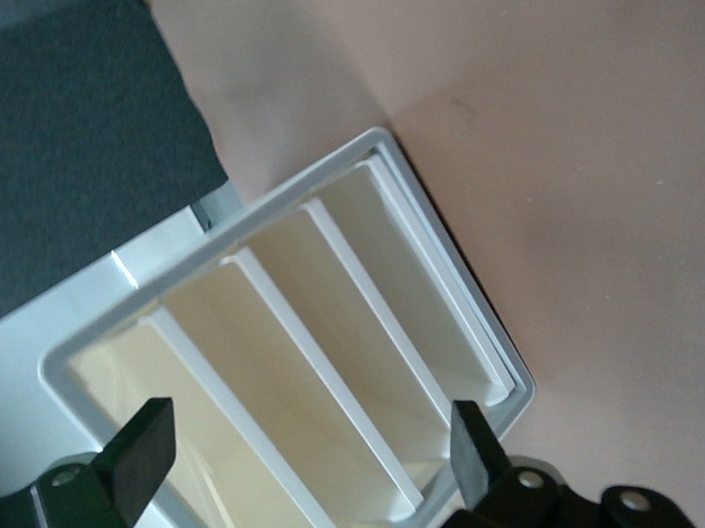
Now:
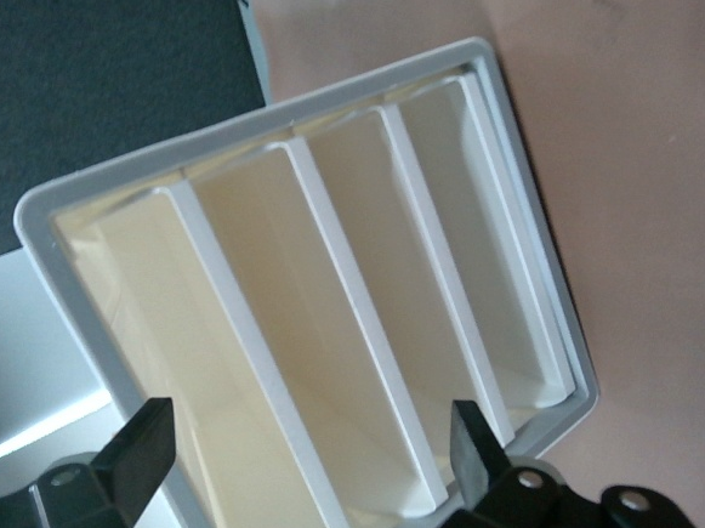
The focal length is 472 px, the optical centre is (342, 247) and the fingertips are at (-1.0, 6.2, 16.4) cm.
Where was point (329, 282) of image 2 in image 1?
[292, 352]
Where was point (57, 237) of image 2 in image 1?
[72, 375]
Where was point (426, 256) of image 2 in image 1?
[369, 309]
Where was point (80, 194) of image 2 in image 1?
[85, 340]
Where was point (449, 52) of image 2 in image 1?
[355, 145]
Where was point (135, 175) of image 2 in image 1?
[123, 315]
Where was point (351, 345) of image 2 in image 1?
[320, 395]
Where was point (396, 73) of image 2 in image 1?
[313, 176]
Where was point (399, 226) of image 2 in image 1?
[343, 289]
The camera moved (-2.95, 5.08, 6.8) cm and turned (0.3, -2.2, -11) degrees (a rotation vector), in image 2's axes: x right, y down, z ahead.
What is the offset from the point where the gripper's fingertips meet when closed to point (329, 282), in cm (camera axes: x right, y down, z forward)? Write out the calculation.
Match in image 1: (292, 352)
Lens distortion: small
Corrected for the turn = (292, 352) rotated by (-0.3, 2.2, 11) degrees = (291, 344)
Parallax in y = 344 − 282 = 62 px
Pixels from centre = 344 − 247 = 97 px
Depth = (focal length × move down − pixels from centre × move ahead) ÷ parallax = (472 × 5.08 − 97 × 6.8) ÷ 62 = (2397.76 − 659.6) ÷ 62 = 1738.16 ÷ 62 = 28.0 cm
Right of the camera = (x − centre x) × depth ÷ focal length = (329 − 342) × 28.0 ÷ 472 = -0.8 cm
Down from the camera = (y − centre y) × depth ÷ focal length = (282 − 247) × 28.0 ÷ 472 = 2.1 cm
From the fingertips = (right, down, depth) − fingertips = (-0.8, 2.1, 28.0) − (-1.0, 6.2, 16.4) = (0.2, -4.1, 11.6) cm
Between the fingers? no
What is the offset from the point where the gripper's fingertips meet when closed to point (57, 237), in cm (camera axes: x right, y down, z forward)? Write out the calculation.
Match in image 1: (72, 375)
Lens distortion: small
Corrected for the turn = (72, 375) rotated by (-0.3, 2.2, 11) degrees = (76, 324)
Parallax in y = 324 − 237 = 87 px
Pixels from centre = 324 − 247 = 77 px
Depth = (focal length × move down − pixels from centre × move ahead) ÷ parallax = (472 × 5.08 − 77 × 6.8) ÷ 87 = (2397.76 − 523.6) ÷ 87 = 1874.16 ÷ 87 = 21.5 cm
Right of the camera ≈ -13.1 cm
Down from the camera ≈ -0.5 cm
From the fingertips = (right, down, depth) − fingertips = (-13.1, -0.5, 21.5) − (-1.0, 6.2, 16.4) = (-12.1, -6.7, 5.1) cm
Between the fingers? no
